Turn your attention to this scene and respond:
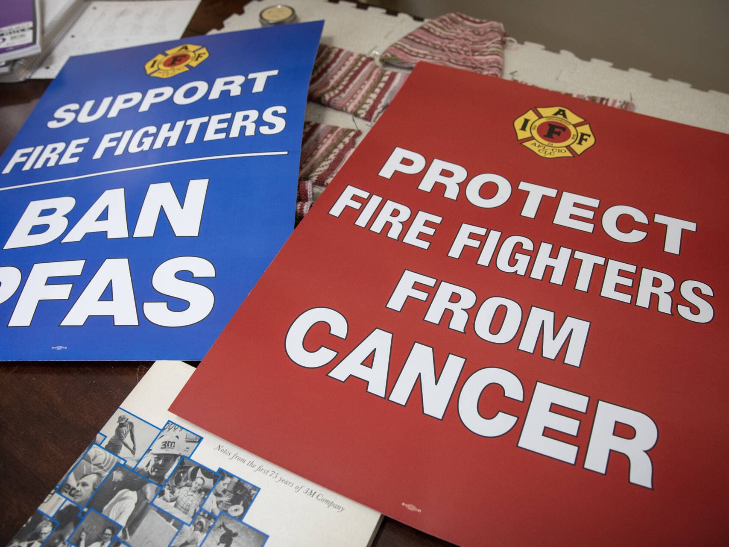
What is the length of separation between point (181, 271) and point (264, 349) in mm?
159

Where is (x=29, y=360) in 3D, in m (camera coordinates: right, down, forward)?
(-0.39, 0.10, 0.60)

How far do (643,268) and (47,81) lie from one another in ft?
3.45

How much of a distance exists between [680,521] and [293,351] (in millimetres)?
400

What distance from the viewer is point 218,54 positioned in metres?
0.90

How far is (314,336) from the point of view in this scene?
58cm

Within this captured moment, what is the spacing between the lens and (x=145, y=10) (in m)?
1.08

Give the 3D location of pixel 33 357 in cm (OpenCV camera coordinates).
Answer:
(-39, 10, 60)

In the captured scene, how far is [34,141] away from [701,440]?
3.29 feet

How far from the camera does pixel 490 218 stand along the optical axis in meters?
0.67

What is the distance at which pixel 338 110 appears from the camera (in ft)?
2.77

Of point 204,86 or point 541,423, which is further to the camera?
point 204,86

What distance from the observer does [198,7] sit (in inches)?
41.7

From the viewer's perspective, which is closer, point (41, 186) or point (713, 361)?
point (713, 361)

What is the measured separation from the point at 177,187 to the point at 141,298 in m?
0.18

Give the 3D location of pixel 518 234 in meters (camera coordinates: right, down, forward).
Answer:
(0.19, -0.05, 0.65)

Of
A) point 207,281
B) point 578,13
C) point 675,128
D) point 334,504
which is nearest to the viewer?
point 334,504

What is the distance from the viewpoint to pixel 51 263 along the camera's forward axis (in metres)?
0.67

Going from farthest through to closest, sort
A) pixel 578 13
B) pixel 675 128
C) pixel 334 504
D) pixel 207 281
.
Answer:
1. pixel 578 13
2. pixel 675 128
3. pixel 207 281
4. pixel 334 504

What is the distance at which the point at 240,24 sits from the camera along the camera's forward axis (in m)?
1.01

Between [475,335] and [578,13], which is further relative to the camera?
[578,13]

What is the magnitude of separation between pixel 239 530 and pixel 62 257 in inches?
16.8

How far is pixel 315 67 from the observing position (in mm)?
903
